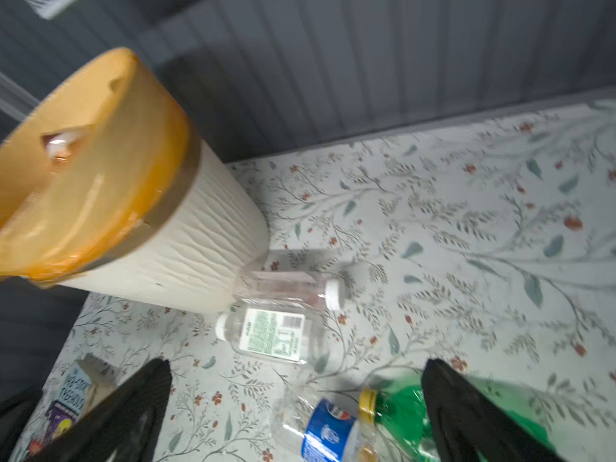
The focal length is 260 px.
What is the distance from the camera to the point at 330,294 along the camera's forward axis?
0.33m

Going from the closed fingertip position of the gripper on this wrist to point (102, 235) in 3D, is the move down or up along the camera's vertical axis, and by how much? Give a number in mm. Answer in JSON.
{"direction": "up", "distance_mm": 45}

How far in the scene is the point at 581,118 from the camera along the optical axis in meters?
0.35

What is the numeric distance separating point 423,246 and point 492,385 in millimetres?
158

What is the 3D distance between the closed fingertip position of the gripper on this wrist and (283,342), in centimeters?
25.5

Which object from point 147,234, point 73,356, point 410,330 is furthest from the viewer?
point 73,356

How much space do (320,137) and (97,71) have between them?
14.41 inches

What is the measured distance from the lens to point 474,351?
293 mm

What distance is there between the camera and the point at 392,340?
0.33 m

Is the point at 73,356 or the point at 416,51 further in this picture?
the point at 73,356

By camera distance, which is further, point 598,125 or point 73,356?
point 73,356

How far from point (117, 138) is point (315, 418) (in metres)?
0.31

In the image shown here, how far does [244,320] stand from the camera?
0.37 m

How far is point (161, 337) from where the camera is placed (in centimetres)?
46.7

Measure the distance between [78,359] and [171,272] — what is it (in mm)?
436

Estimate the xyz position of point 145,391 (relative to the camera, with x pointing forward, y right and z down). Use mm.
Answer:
(77, -49, 45)

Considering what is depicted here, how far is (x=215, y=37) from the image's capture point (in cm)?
39.2

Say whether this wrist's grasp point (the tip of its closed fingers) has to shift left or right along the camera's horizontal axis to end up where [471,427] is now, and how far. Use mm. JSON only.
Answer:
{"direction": "right", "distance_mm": 51}

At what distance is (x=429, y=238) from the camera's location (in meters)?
0.36

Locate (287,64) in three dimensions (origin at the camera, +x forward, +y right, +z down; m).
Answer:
(0.415, -0.033, -0.252)

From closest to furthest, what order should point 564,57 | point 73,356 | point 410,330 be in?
point 410,330 < point 564,57 < point 73,356

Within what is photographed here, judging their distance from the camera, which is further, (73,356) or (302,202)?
(73,356)

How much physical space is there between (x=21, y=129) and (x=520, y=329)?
641 millimetres

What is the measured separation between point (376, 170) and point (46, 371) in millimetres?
837

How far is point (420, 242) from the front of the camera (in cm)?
36.5

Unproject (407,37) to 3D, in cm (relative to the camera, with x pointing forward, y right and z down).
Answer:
(35.6, 13.6, -24.8)

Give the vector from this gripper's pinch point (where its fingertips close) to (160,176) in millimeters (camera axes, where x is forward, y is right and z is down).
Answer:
(154, -143, -99)
